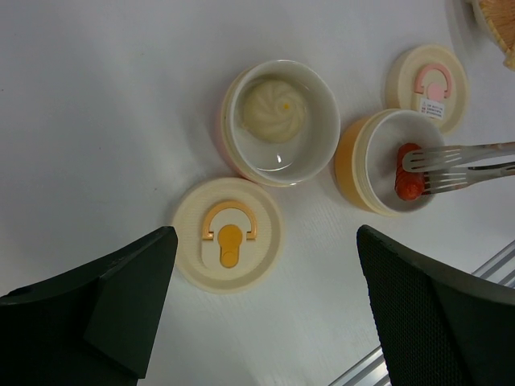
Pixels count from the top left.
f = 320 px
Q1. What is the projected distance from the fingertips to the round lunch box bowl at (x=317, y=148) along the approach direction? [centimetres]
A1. around 15.2 centimetres

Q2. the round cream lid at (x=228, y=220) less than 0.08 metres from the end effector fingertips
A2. no

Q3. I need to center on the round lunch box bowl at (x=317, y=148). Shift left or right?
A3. right

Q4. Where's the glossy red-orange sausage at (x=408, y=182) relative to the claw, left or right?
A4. right

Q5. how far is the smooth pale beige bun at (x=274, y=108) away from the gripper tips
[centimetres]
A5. around 16.0 centimetres

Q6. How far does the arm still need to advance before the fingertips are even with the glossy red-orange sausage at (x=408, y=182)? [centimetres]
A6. around 14.1 centimetres

